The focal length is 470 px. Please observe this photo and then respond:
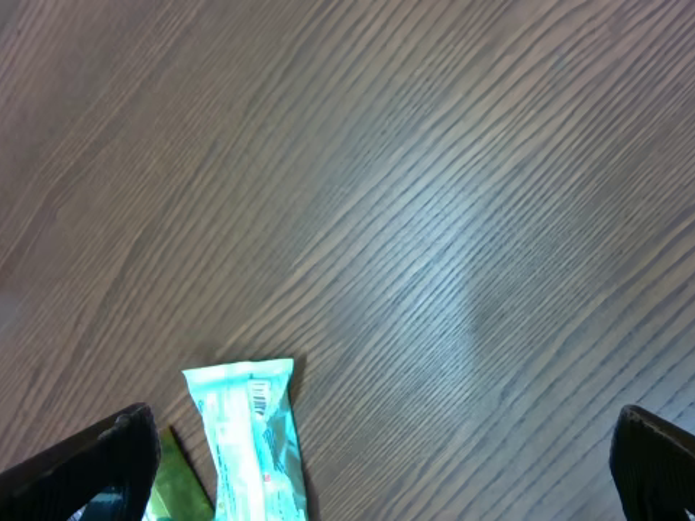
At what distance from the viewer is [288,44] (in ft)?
1.182

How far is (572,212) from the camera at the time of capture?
0.944 ft

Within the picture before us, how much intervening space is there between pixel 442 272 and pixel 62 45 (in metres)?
0.400

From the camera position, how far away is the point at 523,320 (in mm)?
297

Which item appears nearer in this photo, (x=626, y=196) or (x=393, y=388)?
(x=626, y=196)

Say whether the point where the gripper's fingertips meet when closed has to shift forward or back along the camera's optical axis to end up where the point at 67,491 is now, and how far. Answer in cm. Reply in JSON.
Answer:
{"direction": "back", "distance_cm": 2.2}

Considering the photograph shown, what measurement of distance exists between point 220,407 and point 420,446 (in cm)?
14.3

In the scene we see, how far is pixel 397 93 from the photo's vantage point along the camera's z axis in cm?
32.9

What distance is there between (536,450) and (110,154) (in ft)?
1.343

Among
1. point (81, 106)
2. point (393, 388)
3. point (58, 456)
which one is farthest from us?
point (81, 106)

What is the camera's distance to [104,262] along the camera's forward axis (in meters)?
0.419

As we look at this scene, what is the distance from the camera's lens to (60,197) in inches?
17.27

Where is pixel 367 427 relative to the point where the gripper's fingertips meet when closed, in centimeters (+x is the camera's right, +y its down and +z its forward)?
(0.7, 8.5, 23.9)

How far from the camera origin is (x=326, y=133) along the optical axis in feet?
1.142

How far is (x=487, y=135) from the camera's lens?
30.7 cm

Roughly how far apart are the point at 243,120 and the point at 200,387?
0.205 meters

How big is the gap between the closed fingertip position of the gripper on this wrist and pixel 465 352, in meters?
0.229

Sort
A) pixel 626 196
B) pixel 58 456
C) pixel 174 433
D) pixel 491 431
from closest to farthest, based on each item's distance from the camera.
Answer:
pixel 58 456, pixel 626 196, pixel 491 431, pixel 174 433

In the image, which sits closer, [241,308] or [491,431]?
[491,431]

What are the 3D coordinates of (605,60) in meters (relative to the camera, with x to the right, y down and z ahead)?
(0.163, -0.126, 0.281)

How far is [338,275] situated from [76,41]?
1.075ft

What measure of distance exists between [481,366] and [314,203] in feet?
0.543

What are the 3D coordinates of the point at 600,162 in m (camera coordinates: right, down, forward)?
(0.159, -0.061, 0.282)

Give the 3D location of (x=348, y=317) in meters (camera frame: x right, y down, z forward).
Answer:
(0.001, 0.041, 0.340)

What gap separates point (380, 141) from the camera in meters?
0.333

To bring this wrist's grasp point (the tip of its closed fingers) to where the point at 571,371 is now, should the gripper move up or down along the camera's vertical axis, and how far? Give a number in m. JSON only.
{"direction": "down", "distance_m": 0.036}

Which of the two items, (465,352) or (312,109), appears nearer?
(465,352)
